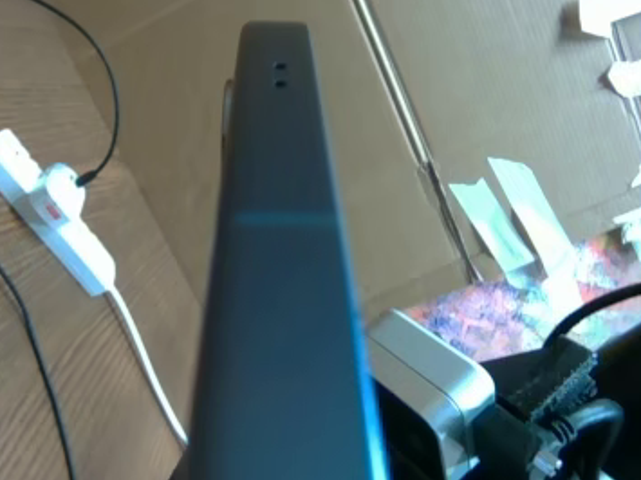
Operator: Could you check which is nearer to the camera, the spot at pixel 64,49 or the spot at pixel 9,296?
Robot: It looks like the spot at pixel 9,296 is nearer.
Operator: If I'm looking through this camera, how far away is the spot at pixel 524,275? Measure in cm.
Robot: 99.9 cm or so.
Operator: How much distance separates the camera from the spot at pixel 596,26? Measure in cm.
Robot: About 90.6 cm.
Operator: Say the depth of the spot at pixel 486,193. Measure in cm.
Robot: Looks like 96.2 cm.
